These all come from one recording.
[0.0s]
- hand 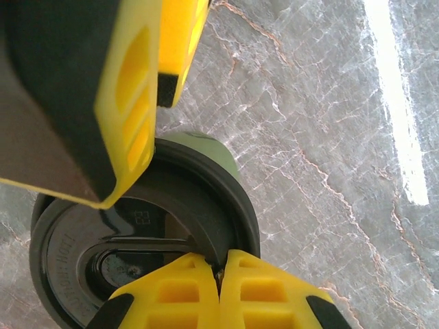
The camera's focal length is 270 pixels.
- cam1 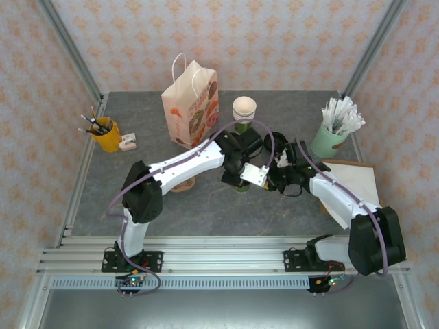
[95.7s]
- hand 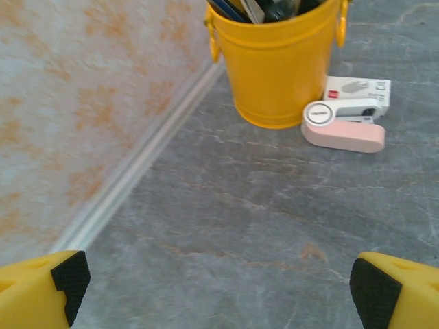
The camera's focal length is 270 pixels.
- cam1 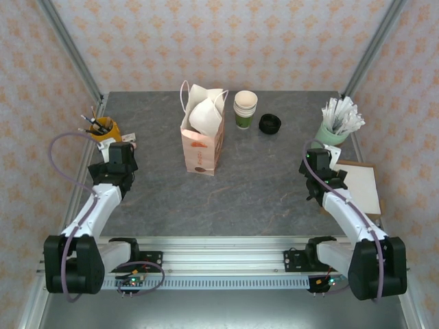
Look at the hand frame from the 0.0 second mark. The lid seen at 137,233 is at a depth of 92 mm.
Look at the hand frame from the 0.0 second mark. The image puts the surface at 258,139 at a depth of 192 mm.
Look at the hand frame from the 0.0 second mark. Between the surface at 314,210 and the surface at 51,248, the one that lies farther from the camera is the surface at 314,210.
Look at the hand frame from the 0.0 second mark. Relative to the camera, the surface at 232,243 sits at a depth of 89 mm.
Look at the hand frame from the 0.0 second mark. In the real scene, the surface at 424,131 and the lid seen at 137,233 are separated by 189 mm, point to point.
